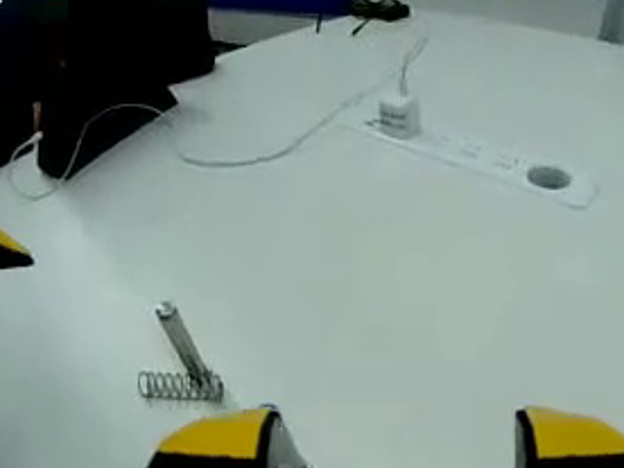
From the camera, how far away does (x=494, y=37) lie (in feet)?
2.654

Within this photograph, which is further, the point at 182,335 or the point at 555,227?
the point at 555,227

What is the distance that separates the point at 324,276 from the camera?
1.095ft

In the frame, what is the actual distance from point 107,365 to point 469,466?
8.97 inches

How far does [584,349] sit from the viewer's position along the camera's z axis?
242 millimetres

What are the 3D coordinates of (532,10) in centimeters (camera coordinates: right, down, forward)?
(100.5, -104.9, 187.0)

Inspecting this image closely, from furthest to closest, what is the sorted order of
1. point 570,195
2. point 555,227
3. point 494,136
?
point 494,136 > point 570,195 > point 555,227

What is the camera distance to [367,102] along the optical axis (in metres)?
0.582

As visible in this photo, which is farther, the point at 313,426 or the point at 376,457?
the point at 313,426

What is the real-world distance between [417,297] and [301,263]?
0.089 meters

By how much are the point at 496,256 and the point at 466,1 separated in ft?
7.381

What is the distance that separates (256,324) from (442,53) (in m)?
0.613

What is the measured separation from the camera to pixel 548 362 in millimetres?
242

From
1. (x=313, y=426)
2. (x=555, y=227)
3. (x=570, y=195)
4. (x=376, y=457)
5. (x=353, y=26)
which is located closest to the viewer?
(x=376, y=457)

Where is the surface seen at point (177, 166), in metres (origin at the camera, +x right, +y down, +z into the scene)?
(-0.150, -0.071, 0.507)

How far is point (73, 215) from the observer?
0.453 meters

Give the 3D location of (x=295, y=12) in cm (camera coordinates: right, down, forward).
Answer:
(-16.7, -157.5, 315.8)

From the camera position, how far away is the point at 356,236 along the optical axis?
0.366m

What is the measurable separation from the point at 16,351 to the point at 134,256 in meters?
0.131

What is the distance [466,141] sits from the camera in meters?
0.468

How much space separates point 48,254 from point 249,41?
147.54 inches

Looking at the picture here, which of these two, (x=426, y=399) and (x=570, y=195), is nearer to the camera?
(x=426, y=399)

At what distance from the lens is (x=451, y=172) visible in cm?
42.2
